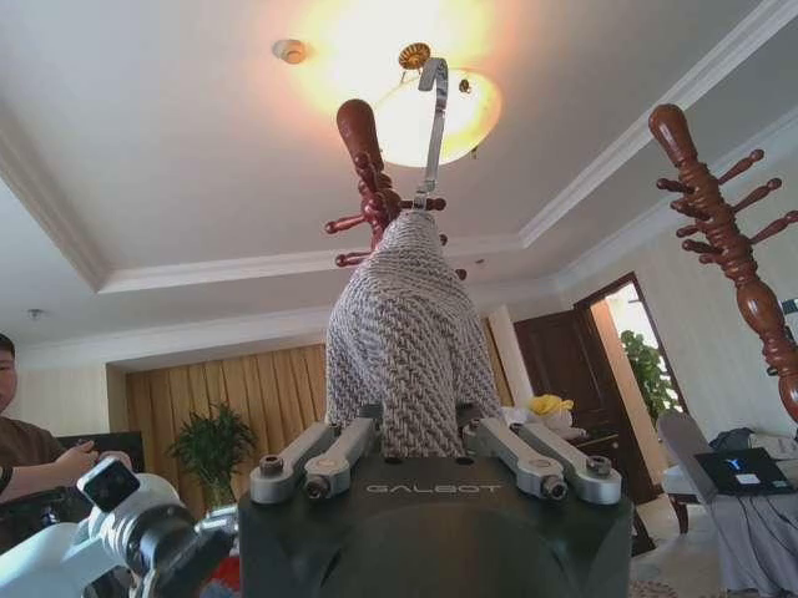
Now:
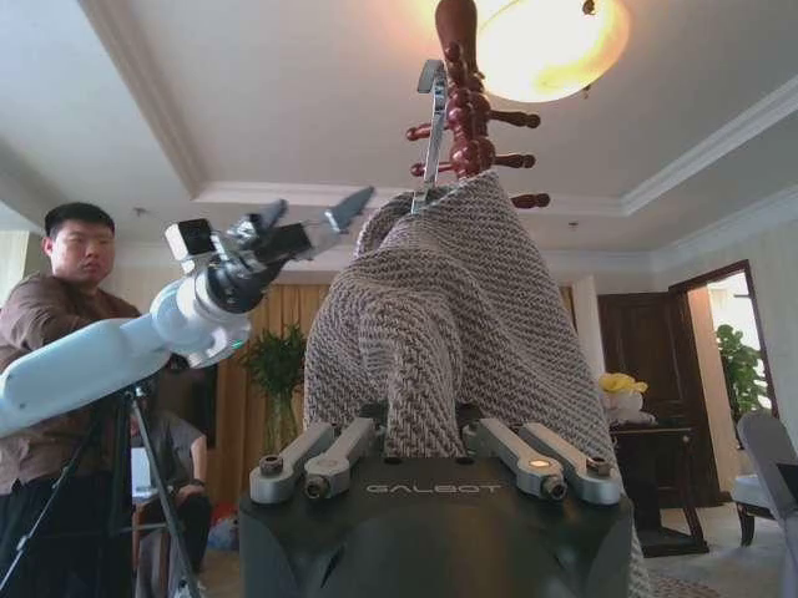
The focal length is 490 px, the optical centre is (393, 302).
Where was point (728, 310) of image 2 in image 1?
[627, 317]
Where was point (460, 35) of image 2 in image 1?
[365, 143]
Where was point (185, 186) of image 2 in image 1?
[85, 279]
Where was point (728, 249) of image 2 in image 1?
[616, 264]
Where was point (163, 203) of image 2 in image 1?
[63, 302]
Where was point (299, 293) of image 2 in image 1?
[223, 369]
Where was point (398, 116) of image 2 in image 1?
[302, 187]
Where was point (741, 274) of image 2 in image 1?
[630, 284]
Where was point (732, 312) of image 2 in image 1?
[630, 317]
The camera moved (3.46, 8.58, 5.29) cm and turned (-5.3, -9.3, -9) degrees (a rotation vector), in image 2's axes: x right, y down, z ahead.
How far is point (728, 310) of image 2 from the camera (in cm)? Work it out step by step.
In image 1: (627, 317)
Lens distortion: small
With the camera's turn undone = (627, 317) rotated by (5.3, 9.3, 9) degrees = (731, 318)
Parallax in y = 318 - 310 = 8 px, too small to triangulate
Depth ≈ 453.0 cm
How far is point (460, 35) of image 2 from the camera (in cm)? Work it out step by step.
In image 1: (365, 143)
Lens distortion: small
With the camera's turn undone = (365, 143) rotated by (5.3, 9.3, 9) degrees = (475, 94)
Parallax in y = 94 - 35 = 59 px
Pixels from centre = 94 - 302 = -208 px
Depth = (focal length · move down - pixels from centre · move ahead) / parallax = (490 · 8.58 - (-208) · 5.29) / 59 = (4204.2 - (-1100.32)) / 59 = 5304.52 / 59 = 89.9 cm
